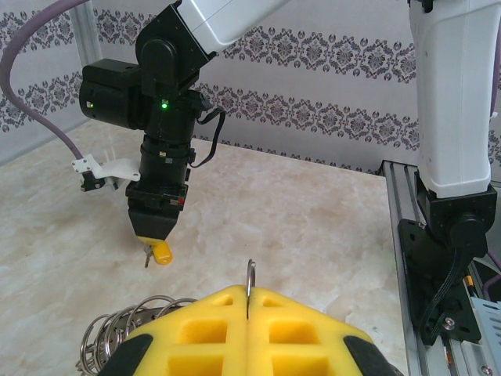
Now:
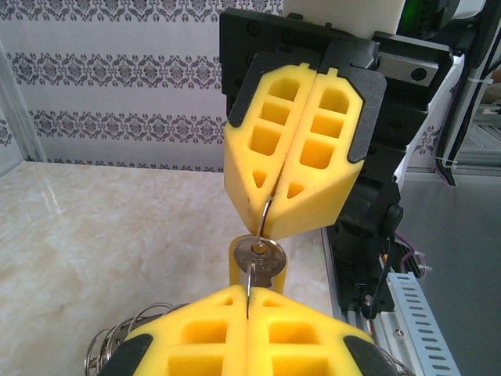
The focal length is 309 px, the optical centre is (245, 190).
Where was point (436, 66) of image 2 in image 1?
moved
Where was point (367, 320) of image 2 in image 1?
[444, 347]
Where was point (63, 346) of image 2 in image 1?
[113, 303]
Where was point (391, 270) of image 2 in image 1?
[475, 295]
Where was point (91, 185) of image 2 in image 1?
hidden
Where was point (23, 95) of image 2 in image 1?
[102, 53]
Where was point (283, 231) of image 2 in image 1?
moved
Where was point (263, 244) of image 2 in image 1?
moved
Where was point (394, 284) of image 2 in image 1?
[480, 312]
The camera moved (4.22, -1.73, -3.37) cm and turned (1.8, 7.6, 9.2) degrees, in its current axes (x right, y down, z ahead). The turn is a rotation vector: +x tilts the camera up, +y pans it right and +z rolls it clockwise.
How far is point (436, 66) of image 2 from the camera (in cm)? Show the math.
In image 1: it moved, so can't triangulate
Depth by eye ≈ 13.0 cm
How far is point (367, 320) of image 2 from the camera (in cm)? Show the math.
In image 1: (444, 347)
Lens distortion: small
Corrected for the turn = (444, 347) rotated by (-1.8, -7.6, -9.2) degrees = (414, 318)
Disparity in x = 414 - 367 = 47 px
Pixels from centre = 414 - 245 = 169 px
Depth = (focal length × move right - pixels from centre × move ahead) / disparity = (309 × 4.22 - 169 × (-3.37)) / 47 = (1303.98 - (-569.53)) / 47 = 1873.51 / 47 = 39.9 cm
